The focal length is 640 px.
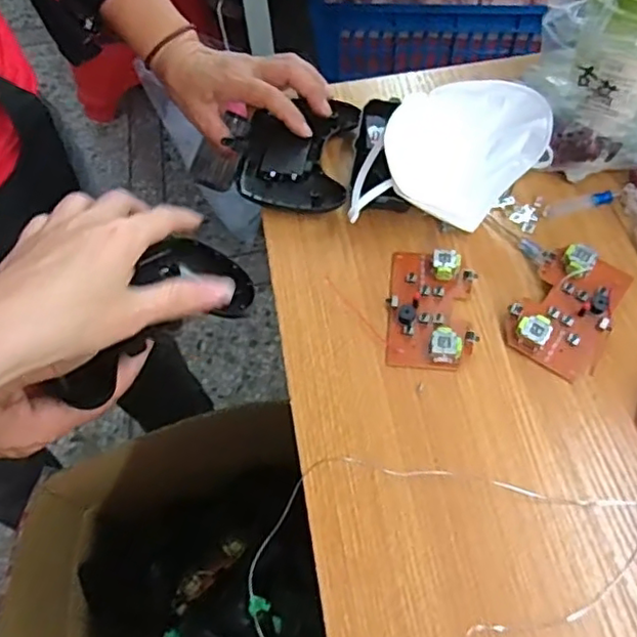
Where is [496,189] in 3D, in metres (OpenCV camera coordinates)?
(0.129, -0.094, 0.451)

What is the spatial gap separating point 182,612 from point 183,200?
3.022 feet

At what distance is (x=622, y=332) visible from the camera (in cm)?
42.6

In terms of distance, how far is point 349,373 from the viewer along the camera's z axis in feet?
1.40

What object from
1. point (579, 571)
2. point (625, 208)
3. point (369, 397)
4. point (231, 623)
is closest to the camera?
point (579, 571)

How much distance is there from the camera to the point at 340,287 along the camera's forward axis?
0.46 meters

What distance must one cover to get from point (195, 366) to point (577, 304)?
3.154 ft

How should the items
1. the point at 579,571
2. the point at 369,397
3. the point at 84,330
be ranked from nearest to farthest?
the point at 84,330, the point at 579,571, the point at 369,397

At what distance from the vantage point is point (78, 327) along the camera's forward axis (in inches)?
11.82

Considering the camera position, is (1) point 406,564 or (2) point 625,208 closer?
(1) point 406,564

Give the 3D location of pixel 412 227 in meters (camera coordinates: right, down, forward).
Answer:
(0.073, -0.071, 0.484)

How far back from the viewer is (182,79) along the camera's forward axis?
52.8 centimetres

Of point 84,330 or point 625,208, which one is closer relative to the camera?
point 84,330

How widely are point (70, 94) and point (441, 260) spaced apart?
5.568 ft

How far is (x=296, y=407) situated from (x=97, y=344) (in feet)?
0.48

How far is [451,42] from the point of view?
123.4 cm

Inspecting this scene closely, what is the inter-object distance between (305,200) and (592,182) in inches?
8.87

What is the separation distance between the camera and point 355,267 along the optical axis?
0.47 metres

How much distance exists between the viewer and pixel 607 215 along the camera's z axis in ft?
1.56

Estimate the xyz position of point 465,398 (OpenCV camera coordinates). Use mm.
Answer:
(95, 49, 412)

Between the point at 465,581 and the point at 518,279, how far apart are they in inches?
8.06

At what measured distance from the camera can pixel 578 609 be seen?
0.35 metres

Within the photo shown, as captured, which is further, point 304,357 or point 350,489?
point 304,357
